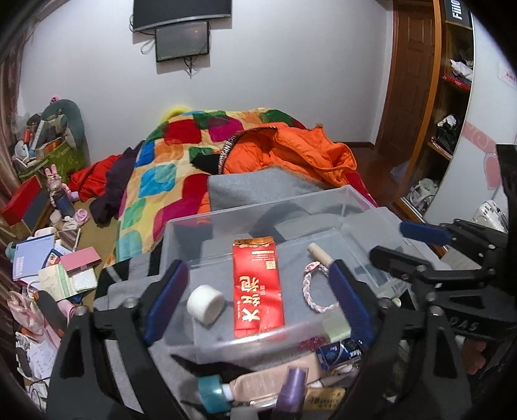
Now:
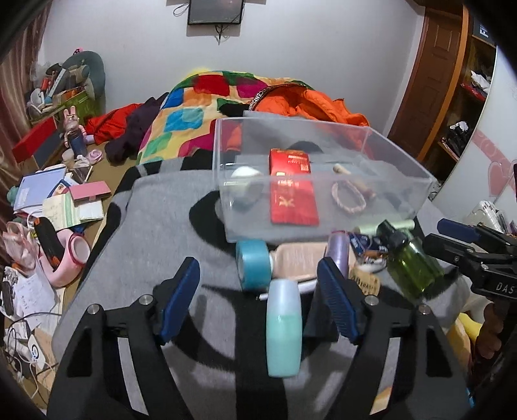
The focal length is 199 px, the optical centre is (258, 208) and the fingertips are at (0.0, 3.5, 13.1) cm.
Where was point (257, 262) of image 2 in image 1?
[214, 400]
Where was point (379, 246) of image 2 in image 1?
[350, 353]
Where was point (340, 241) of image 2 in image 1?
[296, 377]
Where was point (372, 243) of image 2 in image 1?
[341, 354]
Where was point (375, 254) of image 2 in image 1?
[343, 365]
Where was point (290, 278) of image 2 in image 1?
[252, 399]
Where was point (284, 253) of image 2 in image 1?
[244, 382]
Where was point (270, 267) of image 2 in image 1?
[229, 399]
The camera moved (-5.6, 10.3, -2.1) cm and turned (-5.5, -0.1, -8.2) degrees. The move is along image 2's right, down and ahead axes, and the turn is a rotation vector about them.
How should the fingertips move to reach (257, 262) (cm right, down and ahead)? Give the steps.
Same point in image 1: (214, 400)
Lens distortion: too large to triangulate
Depth by eye ≈ 13.3 cm
Right of the camera = (x - centre x) × depth / focal length = (257 - 258) × 13.3 / 199 = -0.1 cm
Down from the camera = (y - centre y) × depth / focal length = (262 - 208) × 13.3 / 199 = 3.6 cm
From the fingertips = (right, down, depth) - fingertips = (-0.1, 3.6, 13.3) - (0.0, 3.5, 13.1) = (-0.1, 0.1, 0.2) cm
Between the fingers? yes
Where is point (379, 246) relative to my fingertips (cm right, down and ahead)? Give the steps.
Same point in image 1: (350, 353)
Lens distortion: too large to triangulate
Depth by eye ≈ 18.1 cm
Right of the camera ≈ 12.8 cm
Down from the camera ≈ 4.1 cm
From the fingertips = (right, down, depth) - fingertips = (12.8, 4.1, 18.1) - (0.0, 3.5, 13.1) = (12.8, 0.6, 5.0) cm
Between the fingers? no
